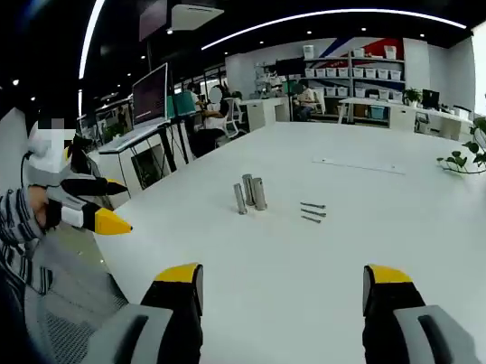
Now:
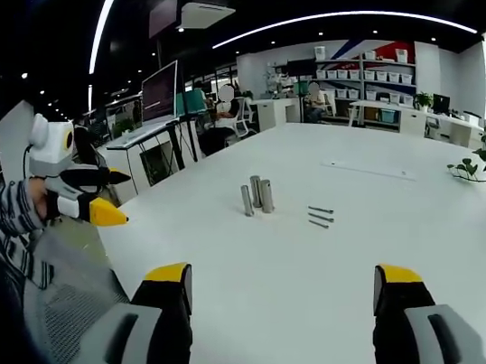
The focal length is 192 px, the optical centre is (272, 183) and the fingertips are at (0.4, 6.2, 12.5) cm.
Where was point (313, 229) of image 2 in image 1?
[305, 226]
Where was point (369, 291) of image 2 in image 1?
[362, 286]
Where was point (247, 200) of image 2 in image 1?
[240, 199]
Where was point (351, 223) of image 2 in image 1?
[343, 219]
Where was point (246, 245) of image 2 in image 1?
[240, 242]
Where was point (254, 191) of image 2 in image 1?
[246, 190]
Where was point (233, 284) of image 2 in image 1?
[230, 282]
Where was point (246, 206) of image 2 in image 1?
[239, 204]
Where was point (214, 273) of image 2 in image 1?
[210, 271]
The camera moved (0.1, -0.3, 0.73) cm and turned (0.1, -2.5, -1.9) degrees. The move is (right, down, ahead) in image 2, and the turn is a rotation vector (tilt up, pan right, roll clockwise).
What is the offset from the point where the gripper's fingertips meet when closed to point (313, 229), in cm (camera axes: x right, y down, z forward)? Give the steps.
Match in image 1: (305, 226)
Lens distortion: small
Corrected for the turn = (305, 226) rotated by (-0.1, 2.5, 1.9) degrees = (312, 228)
Shift in x = 312 - 313 = -1 px, too small to triangulate
Estimated depth: about 31.7 cm
Right of the camera: about 6.9 cm
Down from the camera: about 8.0 cm
From the fingertips = (right, down, depth) - fingertips = (6.9, 8.0, 31.7) - (0.4, 6.2, 12.5) = (6.5, 1.8, 19.2) cm
Between the fingers? no
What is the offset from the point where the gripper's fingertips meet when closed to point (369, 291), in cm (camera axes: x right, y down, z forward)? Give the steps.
Match in image 1: (362, 286)
Lens distortion: too large to triangulate
Estimated depth: about 19.4 cm
Right of the camera: about 12.4 cm
Down from the camera: about 13.9 cm
From the fingertips = (right, down, depth) - fingertips = (12.4, 13.9, 19.4) - (0.4, 6.2, 12.5) = (12.0, 7.7, 6.9) cm
Between the fingers? no
